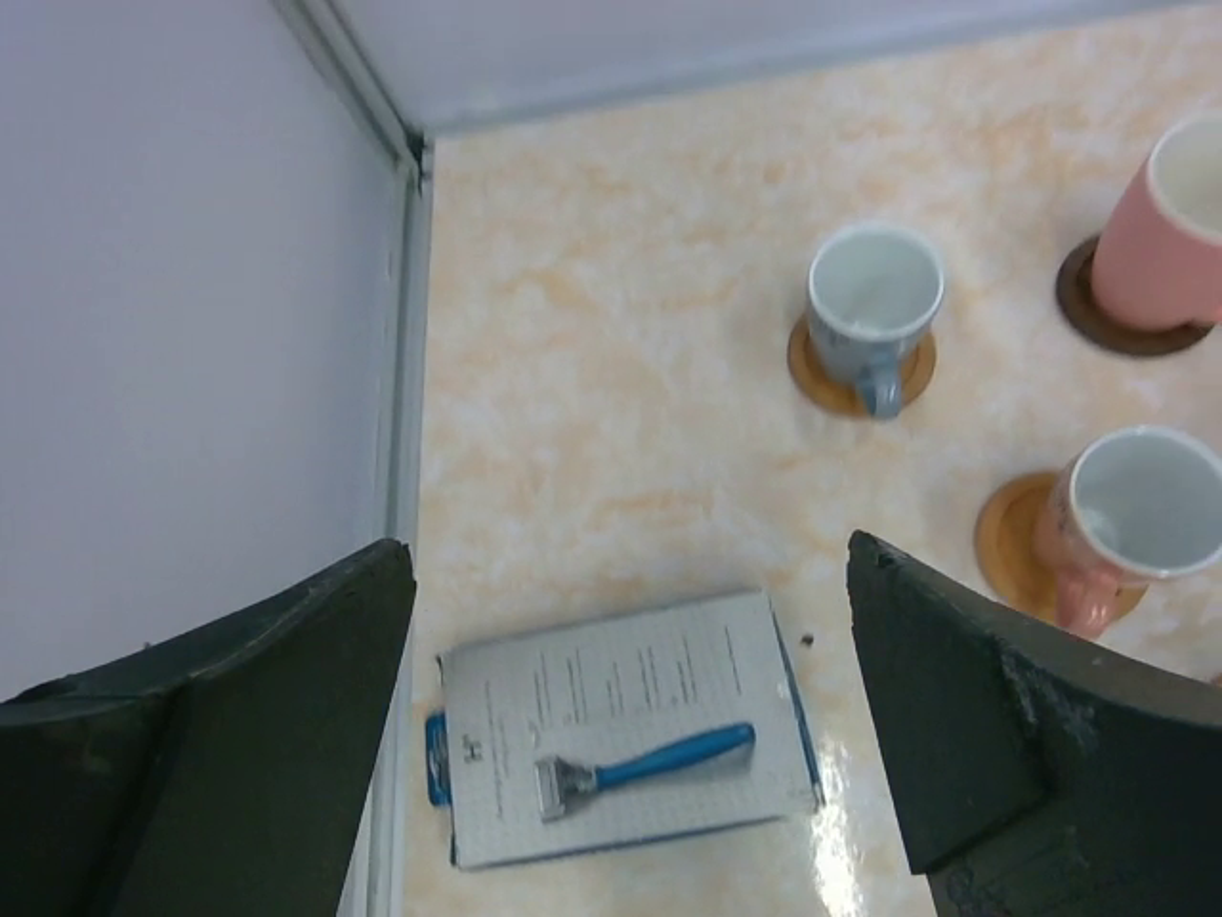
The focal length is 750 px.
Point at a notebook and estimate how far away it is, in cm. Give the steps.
Location: (596, 692)
Endpoints: (593, 622), (634, 844)
Span in pixels = √((634 − 593)² + (844 − 622)²) = 226 px
Real span ≈ 11.3 cm
Depth = focal length × real span ÷ span in pixels = 750 × 11.3 ÷ 226 = 37.5 cm
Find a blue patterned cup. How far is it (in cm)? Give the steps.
Location: (875, 285)
Endpoints: (839, 380), (898, 227)
Span in pixels = √((898 − 839)² + (380 − 227)²) = 164 px
Real span ≈ 8.7 cm
Depth = focal length × real span ÷ span in pixels = 750 × 8.7 ÷ 164 = 39.8 cm
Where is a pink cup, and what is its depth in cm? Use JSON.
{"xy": [1156, 276], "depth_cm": 38.7}
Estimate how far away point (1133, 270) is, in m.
0.397
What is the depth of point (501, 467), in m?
0.494
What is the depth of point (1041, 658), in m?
0.084
